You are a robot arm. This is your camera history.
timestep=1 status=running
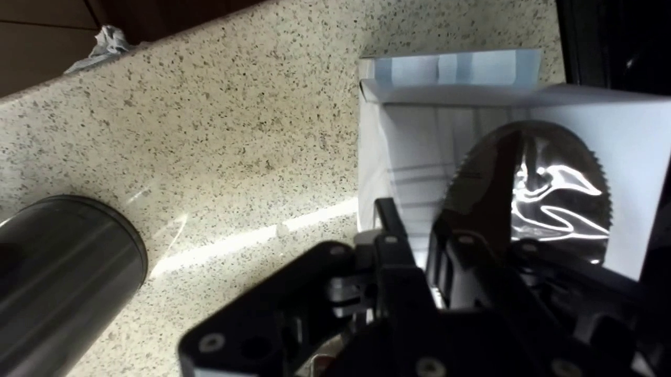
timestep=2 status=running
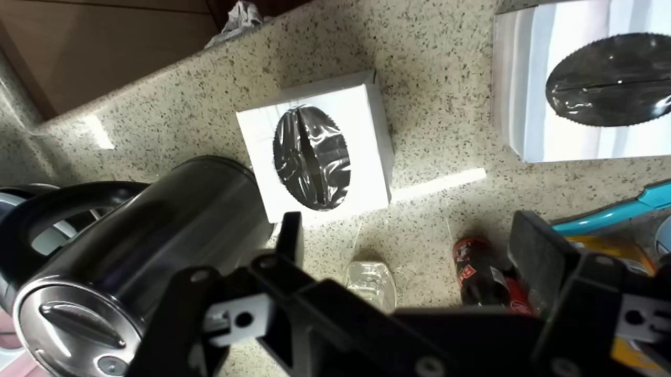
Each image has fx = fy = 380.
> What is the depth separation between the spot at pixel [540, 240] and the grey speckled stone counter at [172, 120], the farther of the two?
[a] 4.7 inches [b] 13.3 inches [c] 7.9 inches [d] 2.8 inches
b
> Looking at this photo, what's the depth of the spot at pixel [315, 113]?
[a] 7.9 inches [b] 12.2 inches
b
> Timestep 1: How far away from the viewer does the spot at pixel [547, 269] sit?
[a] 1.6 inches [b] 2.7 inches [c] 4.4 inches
c
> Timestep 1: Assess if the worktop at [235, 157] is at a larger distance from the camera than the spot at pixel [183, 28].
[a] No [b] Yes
a
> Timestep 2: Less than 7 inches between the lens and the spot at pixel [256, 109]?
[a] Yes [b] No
b
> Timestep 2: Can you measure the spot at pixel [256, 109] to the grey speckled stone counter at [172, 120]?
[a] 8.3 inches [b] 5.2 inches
a
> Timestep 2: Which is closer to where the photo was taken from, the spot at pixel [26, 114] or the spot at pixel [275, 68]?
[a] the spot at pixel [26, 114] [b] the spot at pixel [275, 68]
b
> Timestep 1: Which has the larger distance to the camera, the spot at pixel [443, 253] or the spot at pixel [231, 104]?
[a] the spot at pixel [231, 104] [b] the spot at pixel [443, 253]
a
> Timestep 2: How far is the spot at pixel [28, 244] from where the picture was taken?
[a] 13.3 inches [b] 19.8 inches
a
